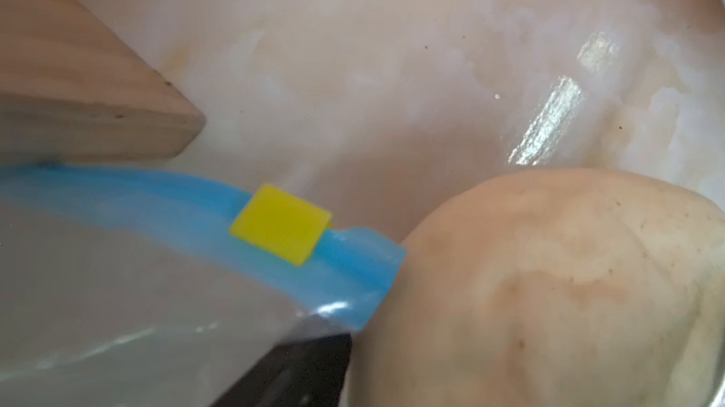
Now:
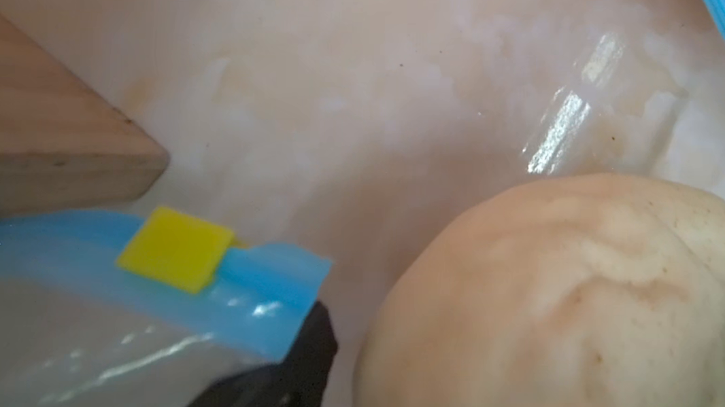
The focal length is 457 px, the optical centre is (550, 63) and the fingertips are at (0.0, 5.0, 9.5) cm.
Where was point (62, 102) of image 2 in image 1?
[113, 60]
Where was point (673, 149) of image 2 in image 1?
[676, 141]
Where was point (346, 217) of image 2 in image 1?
[368, 186]
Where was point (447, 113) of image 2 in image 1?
[467, 94]
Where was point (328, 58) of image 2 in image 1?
[358, 36]
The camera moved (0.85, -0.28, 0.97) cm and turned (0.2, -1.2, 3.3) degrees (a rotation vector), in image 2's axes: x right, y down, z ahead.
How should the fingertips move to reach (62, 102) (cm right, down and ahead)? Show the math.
Same point in image 1: (113, 60)
Lens distortion: small
With the camera's turn undone = (113, 60) rotated by (-0.2, 1.2, -3.3) degrees = (132, 86)
Shift in x = 132 - 62 = 70 px
Pixels from centre = 132 - 550 = -418 px
Depth = (focal length * move right - pixels from centre * move ahead) / shift = (457 * 0.85 - (-418) * 0.97) / 70 = (388.45 - (-405.46)) / 70 = 793.91 / 70 = 11.3 cm
Right of the camera = (x - centre x) * depth / focal length = (62 - 550) * 11.3 / 457 = -12.1 cm
Down from the camera = (y - centre y) * depth / focal length = (102 - 63) * 11.3 / 457 = 1.0 cm
Offset = (right, down, depth) - fingertips = (-12.1, 1.0, 11.3) - (0.0, 5.0, 9.5) = (-12.1, -4.0, 1.8) cm
Between the fingers? no
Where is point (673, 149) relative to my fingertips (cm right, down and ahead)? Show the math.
Same point in image 1: (676, 141)
Lens distortion: small
With the camera's turn undone = (676, 141) rotated by (-0.2, 1.2, -3.3) degrees = (691, 135)
Shift in x = 691 - 673 = 18 px
Pixels from centre = 691 - 550 = 141 px
Depth = (focal length * move right - pixels from centre * move ahead) / shift = (457 * 0.85 - 141 * 0.97) / 18 = (388.45 - 136.77) / 18 = 251.68 / 18 = 14.0 cm
Right of the camera = (x - centre x) * depth / focal length = (673 - 550) * 14.0 / 457 = 3.8 cm
Down from the camera = (y - centre y) * depth / focal length = (149 - 63) * 14.0 / 457 = 2.6 cm
Offset = (right, down, depth) - fingertips = (3.8, 2.6, 14.0) - (0.0, 5.0, 9.5) = (3.8, -2.4, 4.5) cm
Between the fingers? no
